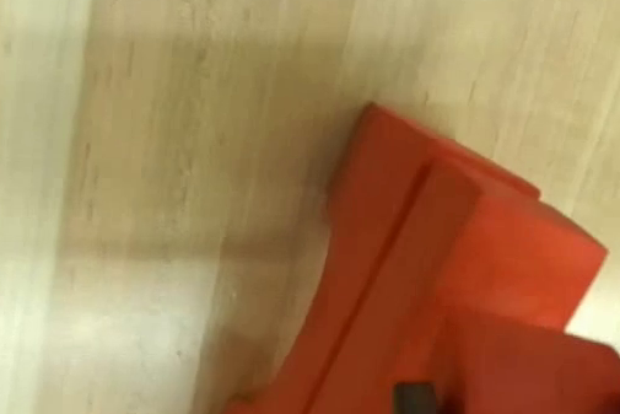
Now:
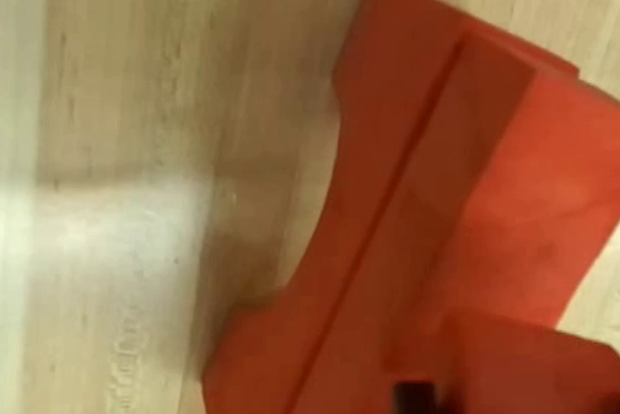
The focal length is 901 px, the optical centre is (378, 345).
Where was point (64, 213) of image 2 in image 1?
[78, 302]
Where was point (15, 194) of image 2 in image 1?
[34, 283]
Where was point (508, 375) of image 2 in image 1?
moved
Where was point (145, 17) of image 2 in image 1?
[162, 133]
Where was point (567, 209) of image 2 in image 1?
[515, 313]
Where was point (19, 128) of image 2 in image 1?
[42, 225]
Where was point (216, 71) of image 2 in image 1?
[224, 182]
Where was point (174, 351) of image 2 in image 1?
out of view
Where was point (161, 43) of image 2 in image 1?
[175, 156]
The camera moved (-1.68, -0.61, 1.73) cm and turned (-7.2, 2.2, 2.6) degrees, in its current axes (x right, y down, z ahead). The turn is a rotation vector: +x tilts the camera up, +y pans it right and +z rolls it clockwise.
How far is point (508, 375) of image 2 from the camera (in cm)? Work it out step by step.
Match in image 1: it moved, so can't triangulate
Depth by eye ≈ 16.2 cm
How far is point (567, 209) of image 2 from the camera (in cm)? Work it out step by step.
Match in image 1: (515, 313)
Lens distortion: small
Without the rotation = (515, 313) rotated by (7.2, -2.2, -2.6) degrees = (477, 194)
Shift in x = 477 − 567 = -90 px
Pixels from centre = 477 − 378 = 99 px
Depth = (focal length × move right − pixels from centre × move ahead) ÷ shift = (901 × (-1.68) − 99 × 1.73) ÷ (-90) = (-1513.68 − 171.27) ÷ (-90) = -1684.95 ÷ (-90) = 18.7 cm
